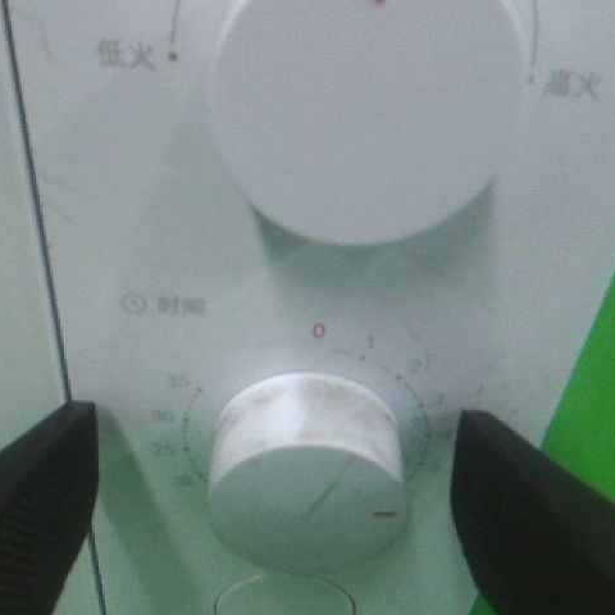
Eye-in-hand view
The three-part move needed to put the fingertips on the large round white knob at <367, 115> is 0.4 in to the right, 2.5 in up and 0.9 in back.
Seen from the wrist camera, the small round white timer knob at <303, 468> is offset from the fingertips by 0.1 in to the right.
